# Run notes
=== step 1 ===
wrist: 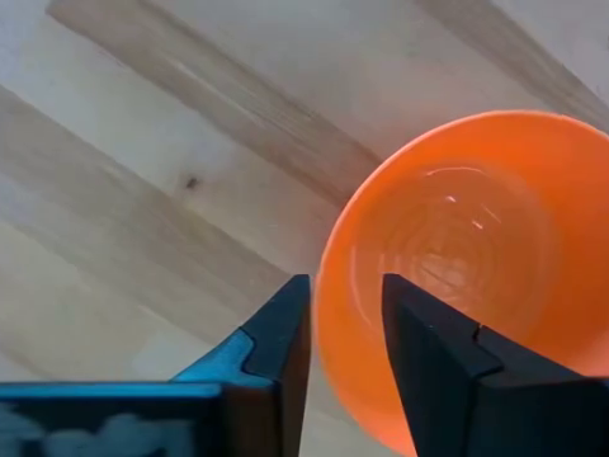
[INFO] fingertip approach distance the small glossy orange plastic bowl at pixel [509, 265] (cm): 5.7
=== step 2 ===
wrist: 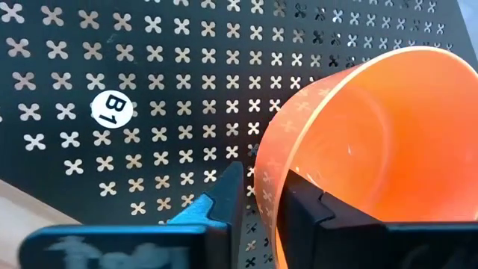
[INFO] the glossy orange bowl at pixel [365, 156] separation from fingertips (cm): 7.4
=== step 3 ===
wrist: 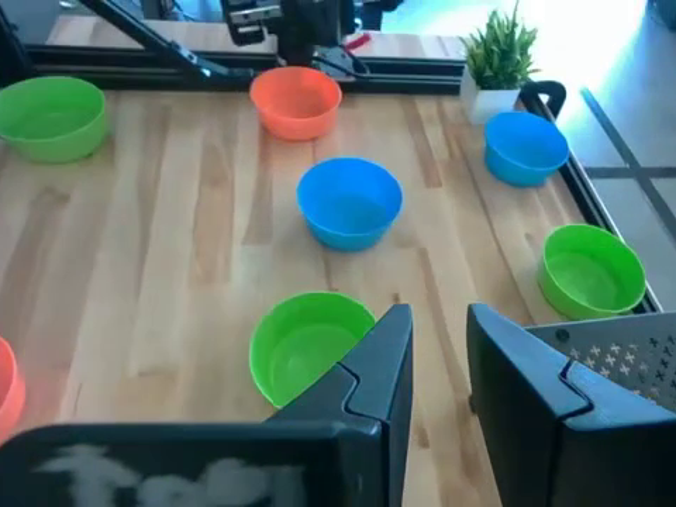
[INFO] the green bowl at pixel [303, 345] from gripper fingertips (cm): 36.3
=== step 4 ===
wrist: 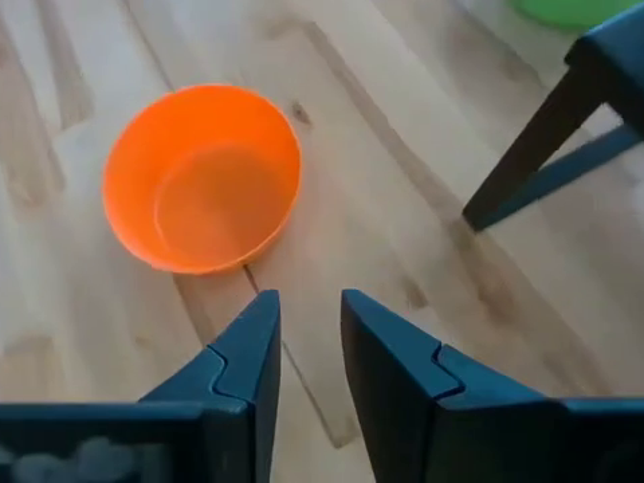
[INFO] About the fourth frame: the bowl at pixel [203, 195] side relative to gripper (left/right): left
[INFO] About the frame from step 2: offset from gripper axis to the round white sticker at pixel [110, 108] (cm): left by 6.2 and up by 3.1
